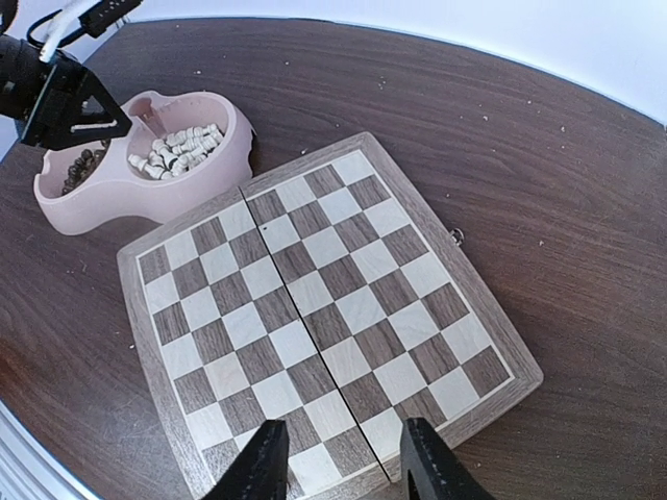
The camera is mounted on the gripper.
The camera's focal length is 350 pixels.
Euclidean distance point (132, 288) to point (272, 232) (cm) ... 14.2
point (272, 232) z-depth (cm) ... 30.3
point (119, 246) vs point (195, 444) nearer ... point (195, 444)
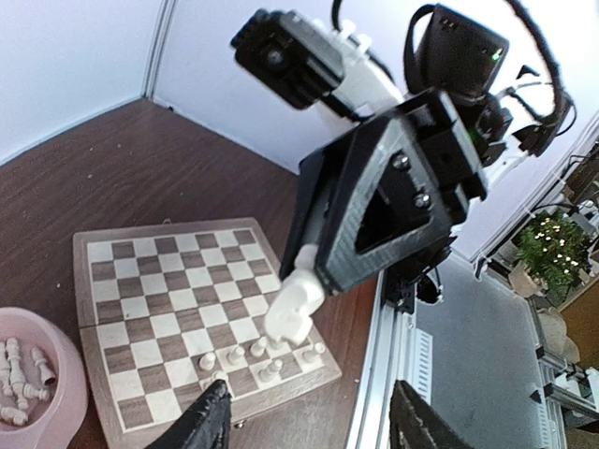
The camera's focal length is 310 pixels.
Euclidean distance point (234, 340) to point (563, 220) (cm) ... 87.5
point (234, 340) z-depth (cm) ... 35.1
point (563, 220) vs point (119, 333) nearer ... point (119, 333)
